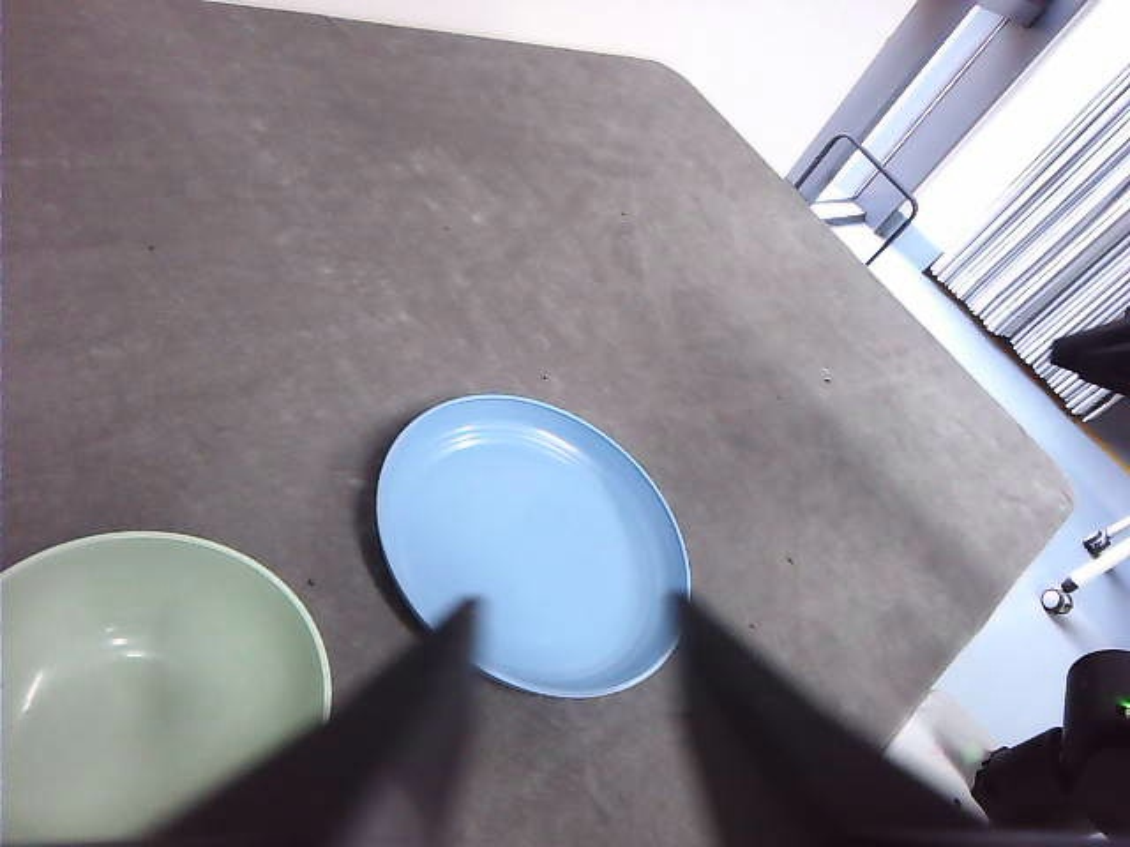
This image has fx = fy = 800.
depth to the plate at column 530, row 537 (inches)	18.8
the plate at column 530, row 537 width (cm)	19.9
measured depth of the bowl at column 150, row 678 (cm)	34.5
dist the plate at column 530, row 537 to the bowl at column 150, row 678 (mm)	208
